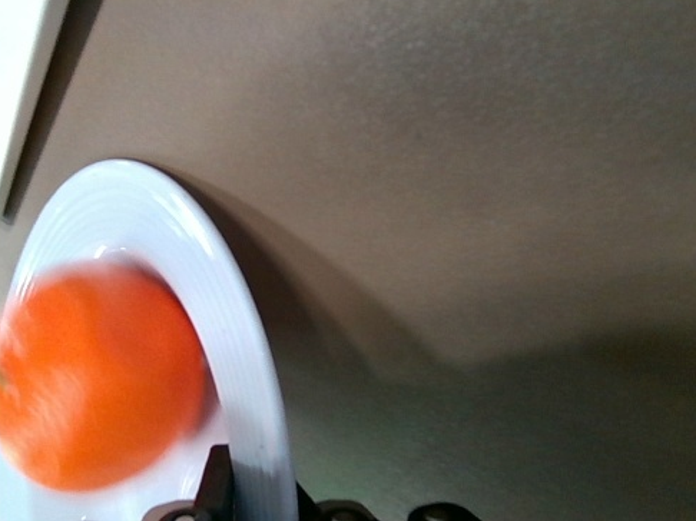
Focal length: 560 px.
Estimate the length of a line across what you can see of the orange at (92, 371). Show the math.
Real size ≈ 6.6 cm
Edge pixels: (64, 267), (122, 478)
Size in pixels = √((122 - 64)² + (478 - 267)²) = 219 px
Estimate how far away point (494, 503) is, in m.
0.135
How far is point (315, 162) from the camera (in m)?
0.118
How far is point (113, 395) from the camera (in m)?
0.150
